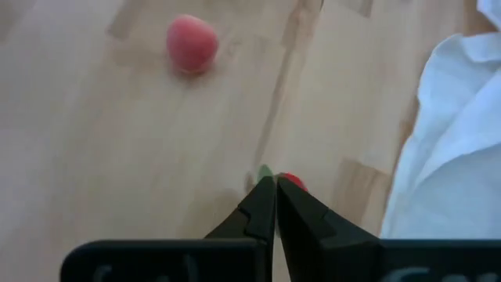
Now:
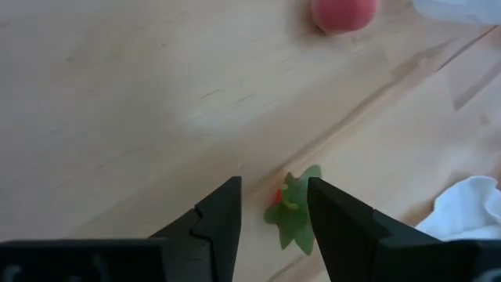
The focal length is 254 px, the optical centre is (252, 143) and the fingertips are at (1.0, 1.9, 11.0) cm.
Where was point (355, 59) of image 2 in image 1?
[243, 65]
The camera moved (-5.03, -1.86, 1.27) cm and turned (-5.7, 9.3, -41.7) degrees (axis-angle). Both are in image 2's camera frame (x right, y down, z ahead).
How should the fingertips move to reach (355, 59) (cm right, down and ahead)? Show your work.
Match in image 1: (243, 65)
Lens distortion: small
With the camera's turn undone = (243, 65) rotated by (5.7, -9.3, 41.7) degrees = (269, 38)
Disparity in x = 269 - 355 = -86 px
Pixels from centre = 269 - 252 = 17 px
Depth = (focal length · move right - pixels from centre · move ahead) / disparity = (254 · (-5.03) - 17 · 1.27) / (-86) = (-1277.62 - 21.59) / (-86) = -1299.21 / (-86) = 15.1 cm
Right of the camera = (x - centre x) · depth / focal length = (355 - 252) · 15.1 / 254 = 6.1 cm
Down from the camera = (y - centre y) · depth / focal length = (59 - 143) · 15.1 / 254 = -5.0 cm
From the fingertips = (right, down, depth) - fingertips = (6.1, -5.0, 15.1) - (1.0, 1.9, 11.0) = (5.1, -6.9, 4.1) cm
Between the fingers? no
